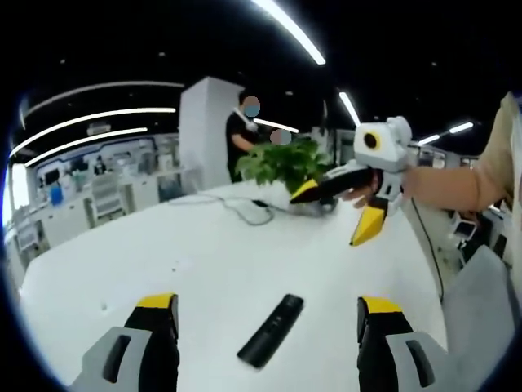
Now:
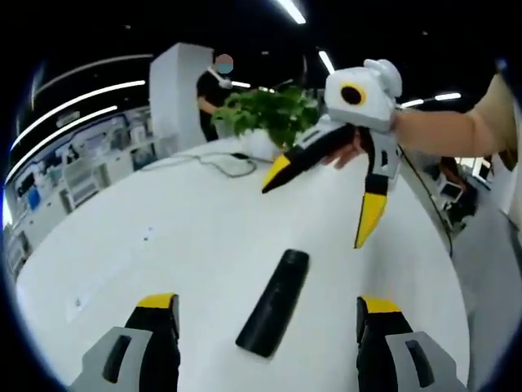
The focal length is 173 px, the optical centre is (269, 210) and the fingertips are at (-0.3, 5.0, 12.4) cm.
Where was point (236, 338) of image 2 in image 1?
[237, 351]
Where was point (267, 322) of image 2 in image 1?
[263, 343]
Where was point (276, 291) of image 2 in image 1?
[274, 323]
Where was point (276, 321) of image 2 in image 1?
[269, 344]
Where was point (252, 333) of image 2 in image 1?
[251, 349]
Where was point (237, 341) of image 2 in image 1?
[238, 354]
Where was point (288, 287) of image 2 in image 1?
[283, 321]
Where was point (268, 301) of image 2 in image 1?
[265, 330]
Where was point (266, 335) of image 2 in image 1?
[261, 352]
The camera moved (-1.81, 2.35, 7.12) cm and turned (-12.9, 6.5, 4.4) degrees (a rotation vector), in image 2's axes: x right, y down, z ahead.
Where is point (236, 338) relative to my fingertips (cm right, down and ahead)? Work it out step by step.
In image 1: (237, 351)
Lens distortion: too large to triangulate
Depth ≈ 14.6 cm
Right of the camera ≈ -3.6 cm
Down from the camera ≈ 13.7 cm
Offset = (right, down, depth) − fingertips = (-3.6, 13.7, 14.6) − (-0.3, 5.0, 12.4) = (-3.3, 8.7, 2.2) cm
Between the fingers? no
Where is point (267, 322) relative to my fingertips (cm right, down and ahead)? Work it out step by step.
In image 1: (263, 343)
Lens distortion: too large to triangulate
Depth ≈ 15.7 cm
Right of the camera ≈ -0.2 cm
Down from the camera ≈ 11.9 cm
Offset = (right, down, depth) − fingertips = (-0.2, 11.9, 15.7) − (-0.3, 5.0, 12.4) = (0.1, 6.9, 3.3) cm
Between the fingers? no
